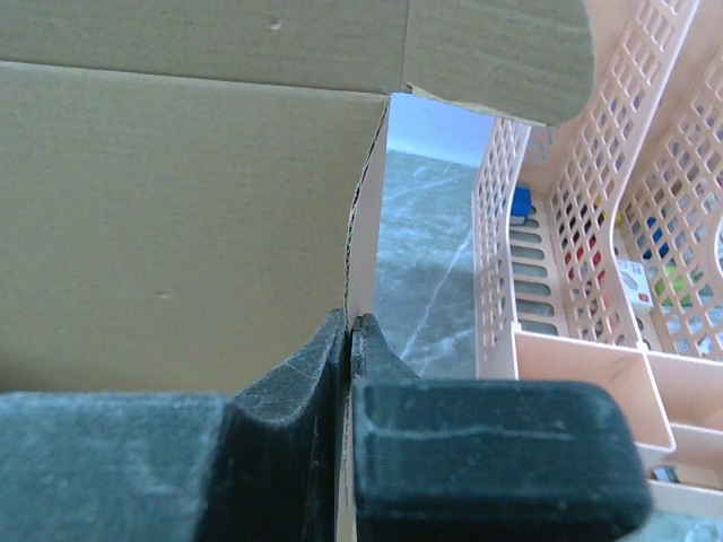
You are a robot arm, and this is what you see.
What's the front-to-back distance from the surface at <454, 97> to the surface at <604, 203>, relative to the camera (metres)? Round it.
The surface at <604, 203> is 0.23 m farther back.
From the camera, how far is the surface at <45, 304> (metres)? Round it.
That's 0.20 m.
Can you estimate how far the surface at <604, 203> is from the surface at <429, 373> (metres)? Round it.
0.20 m or so.
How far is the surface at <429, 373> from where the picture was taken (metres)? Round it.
0.35 m, roughly.
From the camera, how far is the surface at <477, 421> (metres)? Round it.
Looks like 0.03 m.
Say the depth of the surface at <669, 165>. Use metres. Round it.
Its depth is about 0.41 m.
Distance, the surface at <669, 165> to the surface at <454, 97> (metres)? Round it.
About 0.39 m, straight-line.
